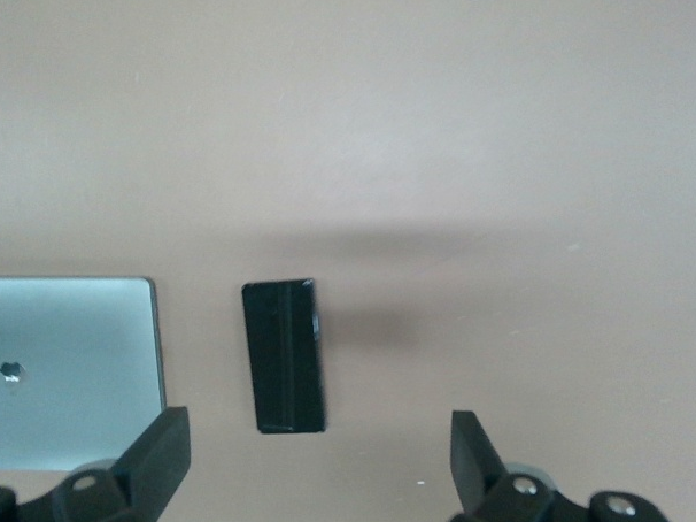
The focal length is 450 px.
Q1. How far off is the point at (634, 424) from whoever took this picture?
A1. 436 millimeters

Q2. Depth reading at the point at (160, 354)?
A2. 461 millimeters

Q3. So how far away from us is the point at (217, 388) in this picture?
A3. 466 millimeters

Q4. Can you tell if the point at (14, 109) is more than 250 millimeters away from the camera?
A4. Yes

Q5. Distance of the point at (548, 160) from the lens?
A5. 402 millimeters

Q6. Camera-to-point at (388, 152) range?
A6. 412 millimeters

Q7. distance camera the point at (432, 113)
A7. 403 millimeters

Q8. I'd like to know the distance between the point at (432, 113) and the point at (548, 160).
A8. 115 millimeters

